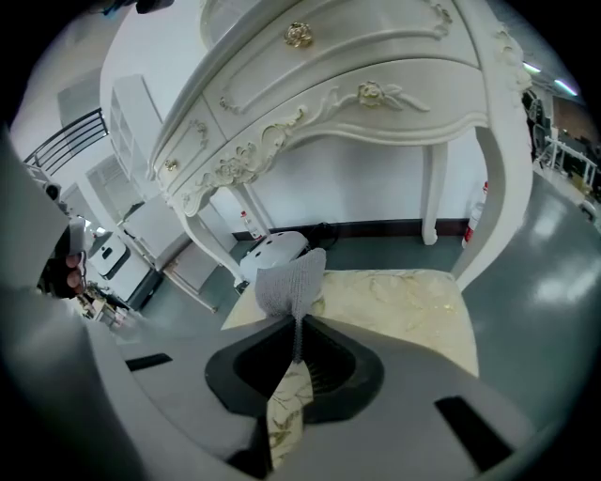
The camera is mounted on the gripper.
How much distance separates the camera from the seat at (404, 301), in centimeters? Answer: approximately 9.1 cm
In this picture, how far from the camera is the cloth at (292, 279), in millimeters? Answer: approximately 119 mm
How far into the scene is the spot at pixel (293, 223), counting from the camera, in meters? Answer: approximately 0.893 m
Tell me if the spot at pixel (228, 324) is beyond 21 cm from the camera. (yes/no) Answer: no
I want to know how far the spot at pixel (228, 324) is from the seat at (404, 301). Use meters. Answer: approximately 0.178 m
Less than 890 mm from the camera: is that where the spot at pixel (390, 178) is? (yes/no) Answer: yes
